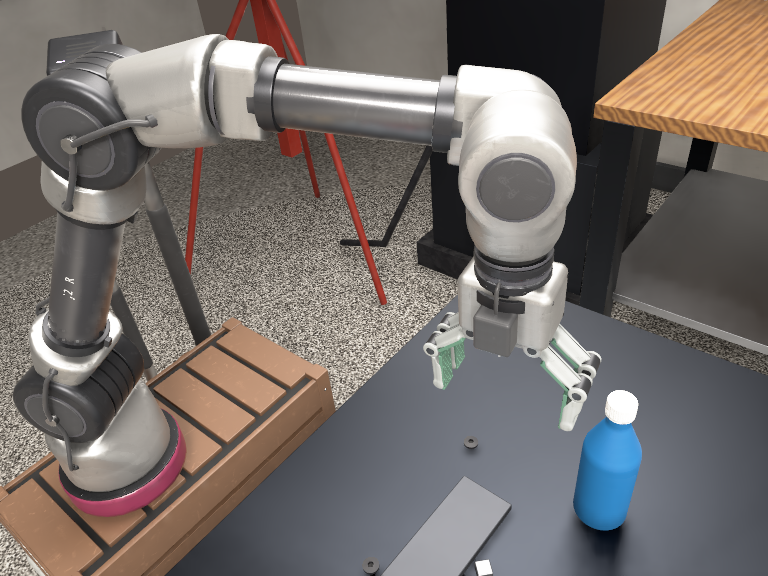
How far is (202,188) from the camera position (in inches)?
138.23

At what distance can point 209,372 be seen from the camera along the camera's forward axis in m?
1.128

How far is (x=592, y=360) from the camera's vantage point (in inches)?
21.89

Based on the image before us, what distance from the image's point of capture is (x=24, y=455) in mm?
2120

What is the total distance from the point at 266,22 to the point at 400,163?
1.480 meters

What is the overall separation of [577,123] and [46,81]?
5.852 feet

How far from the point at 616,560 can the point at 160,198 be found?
3.019ft

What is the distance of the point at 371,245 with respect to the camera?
2.662 metres

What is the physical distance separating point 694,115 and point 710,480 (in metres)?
0.974

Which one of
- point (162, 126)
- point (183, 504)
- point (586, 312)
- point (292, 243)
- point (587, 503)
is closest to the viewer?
point (162, 126)

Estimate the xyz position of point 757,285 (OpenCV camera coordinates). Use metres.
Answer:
(1.154, -0.008, 1.942)

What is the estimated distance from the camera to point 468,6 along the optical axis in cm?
204.2

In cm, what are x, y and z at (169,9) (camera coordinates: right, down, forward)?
(-151.4, -196.5, 443.8)

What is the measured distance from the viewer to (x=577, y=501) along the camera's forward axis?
2.751ft

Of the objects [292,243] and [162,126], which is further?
[292,243]

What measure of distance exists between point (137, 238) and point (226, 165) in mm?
794

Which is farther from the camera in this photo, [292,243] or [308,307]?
[292,243]

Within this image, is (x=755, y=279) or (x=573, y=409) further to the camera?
(x=755, y=279)

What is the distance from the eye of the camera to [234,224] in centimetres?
317.7

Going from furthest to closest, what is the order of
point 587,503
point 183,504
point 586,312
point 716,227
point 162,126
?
1. point 716,227
2. point 586,312
3. point 183,504
4. point 587,503
5. point 162,126

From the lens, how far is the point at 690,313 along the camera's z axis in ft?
6.138

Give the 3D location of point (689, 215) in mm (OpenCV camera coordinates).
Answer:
(1103, -262, 2272)

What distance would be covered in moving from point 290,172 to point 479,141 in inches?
127.88
